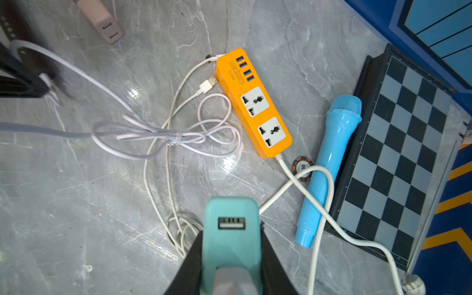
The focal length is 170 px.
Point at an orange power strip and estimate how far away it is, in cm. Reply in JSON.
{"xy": [241, 84], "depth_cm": 24.6}
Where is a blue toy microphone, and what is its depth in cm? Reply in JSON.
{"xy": [343, 115], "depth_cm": 25.8}
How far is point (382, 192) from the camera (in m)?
0.27
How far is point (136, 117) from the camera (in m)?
0.24
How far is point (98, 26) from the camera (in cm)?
21.3
